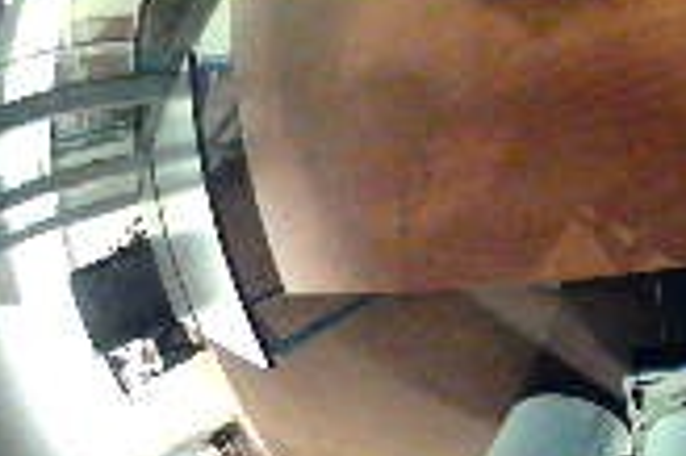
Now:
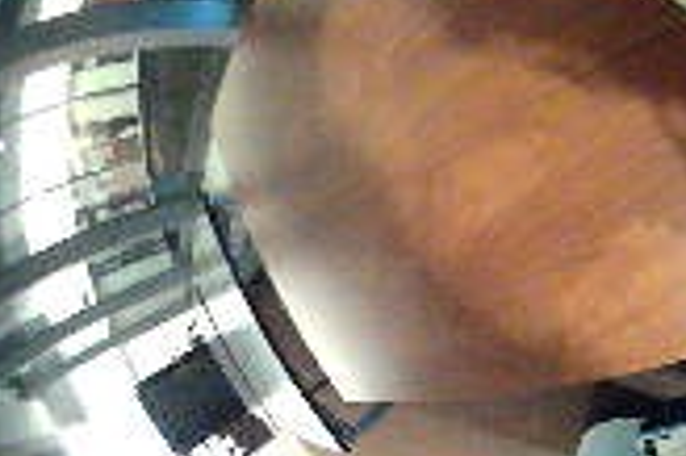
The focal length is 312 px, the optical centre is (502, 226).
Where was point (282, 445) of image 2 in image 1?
[202, 364]
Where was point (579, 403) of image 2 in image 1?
[513, 366]
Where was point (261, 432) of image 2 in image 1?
[184, 345]
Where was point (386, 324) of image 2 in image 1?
[372, 183]
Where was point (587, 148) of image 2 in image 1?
[679, 10]
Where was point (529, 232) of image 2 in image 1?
[595, 78]
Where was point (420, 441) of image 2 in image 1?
[341, 382]
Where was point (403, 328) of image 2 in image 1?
[393, 189]
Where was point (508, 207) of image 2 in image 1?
[580, 47]
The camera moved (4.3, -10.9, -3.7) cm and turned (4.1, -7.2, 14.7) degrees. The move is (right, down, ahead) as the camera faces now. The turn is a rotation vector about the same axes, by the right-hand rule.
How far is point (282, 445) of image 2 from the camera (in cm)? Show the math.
Same point in image 1: (202, 364)
Lens distortion: too large to triangulate
Depth by eye ≈ 380.4 cm
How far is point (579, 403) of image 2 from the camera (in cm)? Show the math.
Same point in image 1: (513, 366)
Lens distortion: too large to triangulate
Depth by eye ≈ 117.7 cm
